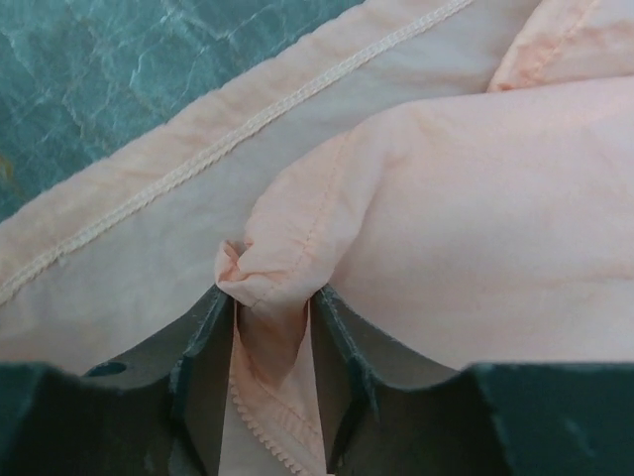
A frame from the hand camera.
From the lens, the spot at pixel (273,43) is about 16 centimeters away.
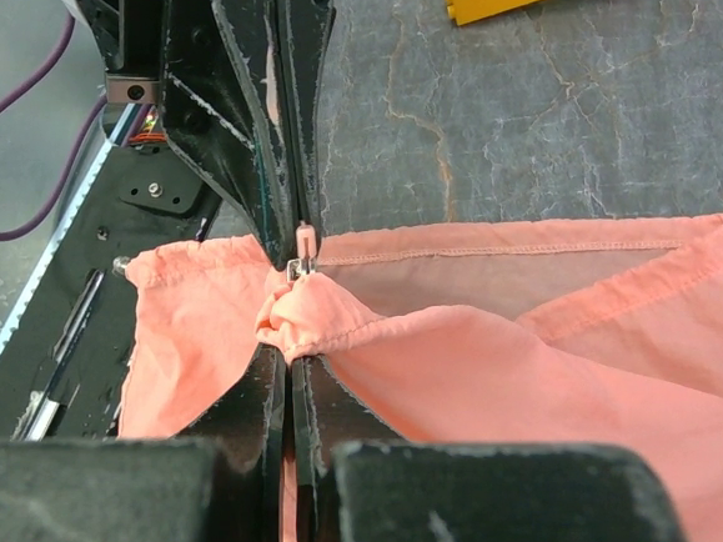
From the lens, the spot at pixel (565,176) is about 36 centimeters away.
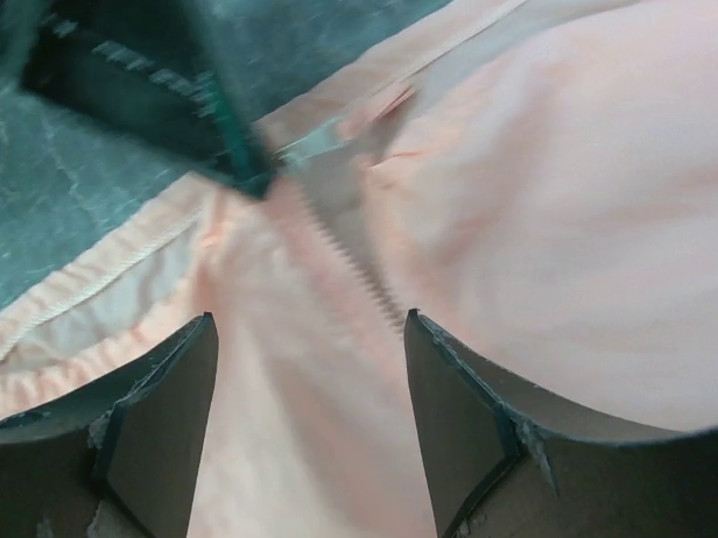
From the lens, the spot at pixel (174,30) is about 15 centimeters away.
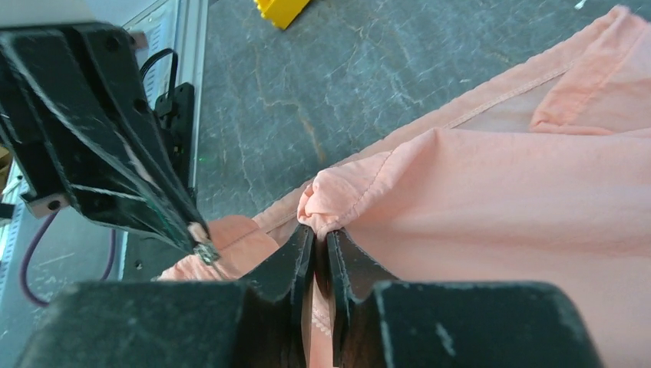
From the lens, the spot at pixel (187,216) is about 17 centimeters away.
